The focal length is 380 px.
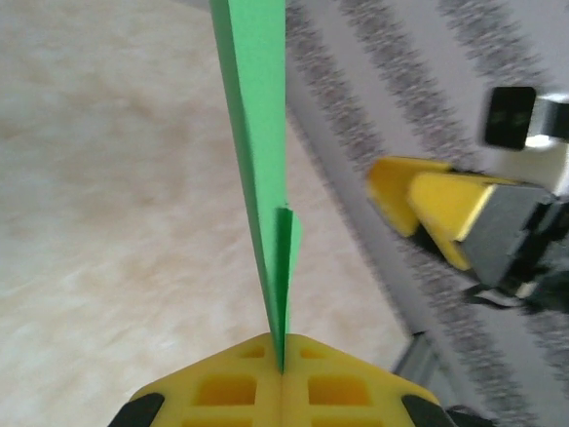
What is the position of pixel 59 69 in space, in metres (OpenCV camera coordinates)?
(-0.243, -0.155, 0.407)

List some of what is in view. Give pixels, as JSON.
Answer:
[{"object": "paper", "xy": [259, 123]}]

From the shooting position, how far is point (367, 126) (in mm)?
731

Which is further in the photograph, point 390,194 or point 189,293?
point 189,293

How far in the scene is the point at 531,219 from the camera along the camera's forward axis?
0.718ft

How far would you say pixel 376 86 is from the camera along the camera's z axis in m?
0.710

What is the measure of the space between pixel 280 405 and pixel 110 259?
1.098 feet

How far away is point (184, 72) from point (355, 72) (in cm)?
33.0

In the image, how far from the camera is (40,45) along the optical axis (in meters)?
0.403

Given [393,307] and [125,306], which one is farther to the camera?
[393,307]

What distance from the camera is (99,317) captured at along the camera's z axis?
32.4 cm

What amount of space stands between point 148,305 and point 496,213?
0.302 meters

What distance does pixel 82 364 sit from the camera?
29.9cm

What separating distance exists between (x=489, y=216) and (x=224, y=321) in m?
0.302

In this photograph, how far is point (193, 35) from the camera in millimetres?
630

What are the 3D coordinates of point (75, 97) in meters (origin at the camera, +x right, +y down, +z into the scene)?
(-0.225, -0.124, 0.406)

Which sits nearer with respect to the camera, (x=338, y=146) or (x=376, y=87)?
(x=376, y=87)

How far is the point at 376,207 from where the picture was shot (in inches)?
29.49
